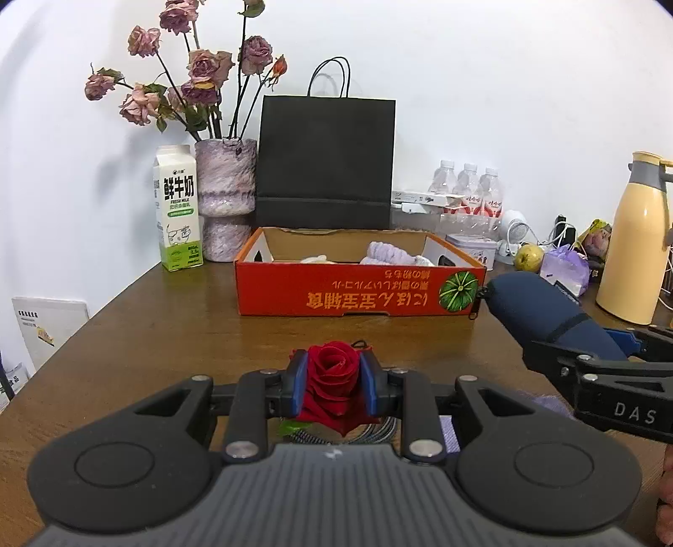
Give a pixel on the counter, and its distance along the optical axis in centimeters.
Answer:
[168, 336], 32.2 centimeters

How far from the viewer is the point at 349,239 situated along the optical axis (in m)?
0.585

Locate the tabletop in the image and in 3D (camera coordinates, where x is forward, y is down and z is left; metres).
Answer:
(147, 345), at (0.300, 0.073, 0.209)

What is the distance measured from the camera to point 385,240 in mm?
589

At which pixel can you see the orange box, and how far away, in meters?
(357, 296), 0.383 meters

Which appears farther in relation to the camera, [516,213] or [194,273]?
[516,213]

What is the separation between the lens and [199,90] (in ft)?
1.304

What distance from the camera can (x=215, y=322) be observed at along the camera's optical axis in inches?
14.27

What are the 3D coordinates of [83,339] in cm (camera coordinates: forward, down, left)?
(28.8, 7.3, 30.8)

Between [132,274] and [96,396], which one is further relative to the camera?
[132,274]

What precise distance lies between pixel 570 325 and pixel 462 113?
2.154ft

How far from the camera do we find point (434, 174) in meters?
0.675

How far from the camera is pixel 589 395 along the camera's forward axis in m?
0.097

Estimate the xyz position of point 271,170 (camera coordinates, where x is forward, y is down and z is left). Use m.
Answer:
(0.545, -0.202, 0.116)

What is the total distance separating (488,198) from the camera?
2.162 ft

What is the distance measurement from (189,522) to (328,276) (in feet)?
1.104

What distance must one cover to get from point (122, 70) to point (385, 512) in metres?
0.902

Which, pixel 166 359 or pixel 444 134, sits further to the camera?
pixel 444 134

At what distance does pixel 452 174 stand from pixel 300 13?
520 millimetres

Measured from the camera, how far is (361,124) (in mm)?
524
